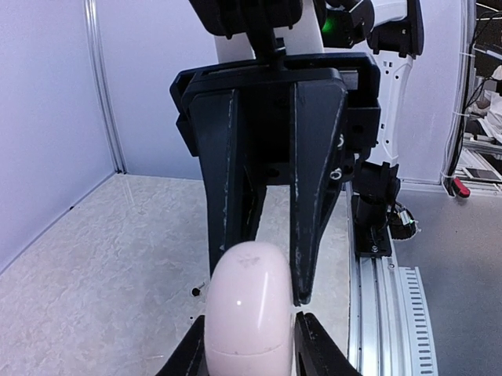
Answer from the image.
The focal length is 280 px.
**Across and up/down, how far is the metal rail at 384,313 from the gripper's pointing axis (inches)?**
7.7 right / 9.1 down

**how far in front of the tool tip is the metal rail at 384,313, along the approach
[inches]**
6.6

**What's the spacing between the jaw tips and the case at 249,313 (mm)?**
36

